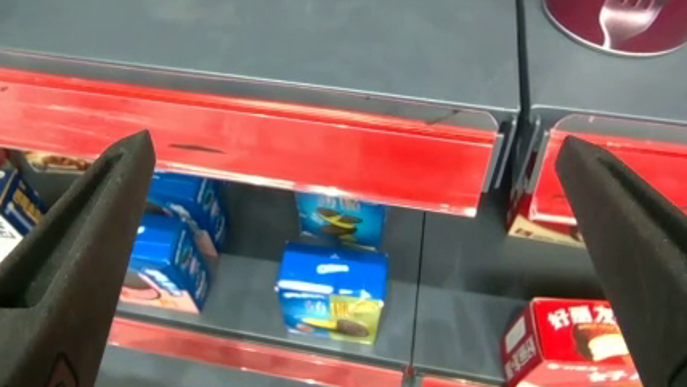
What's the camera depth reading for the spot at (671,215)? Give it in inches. Approximately 3.8 inches
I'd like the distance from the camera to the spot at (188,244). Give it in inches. Approximately 22.1 inches
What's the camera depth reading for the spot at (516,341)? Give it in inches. Approximately 20.6 inches
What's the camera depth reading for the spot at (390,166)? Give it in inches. Approximately 8.8 inches
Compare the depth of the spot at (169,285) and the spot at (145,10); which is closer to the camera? The spot at (145,10)
